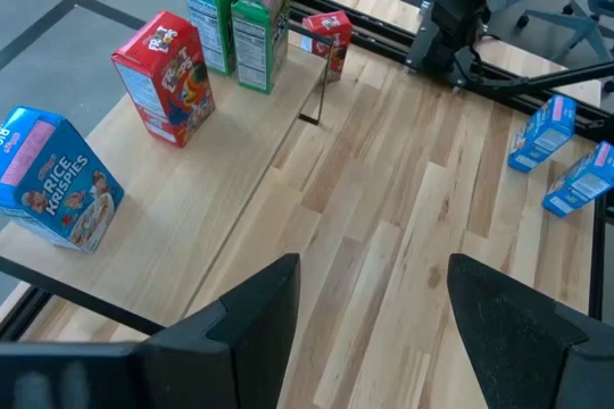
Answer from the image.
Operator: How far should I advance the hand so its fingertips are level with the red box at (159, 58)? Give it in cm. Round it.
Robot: ~25 centimetres
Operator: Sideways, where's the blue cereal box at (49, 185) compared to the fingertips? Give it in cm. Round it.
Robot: 24 centimetres left
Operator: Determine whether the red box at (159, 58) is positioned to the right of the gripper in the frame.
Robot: no
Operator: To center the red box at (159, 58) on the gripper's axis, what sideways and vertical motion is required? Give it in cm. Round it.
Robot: 18 centimetres left, 7 centimetres up
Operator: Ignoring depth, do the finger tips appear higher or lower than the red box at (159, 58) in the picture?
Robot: lower
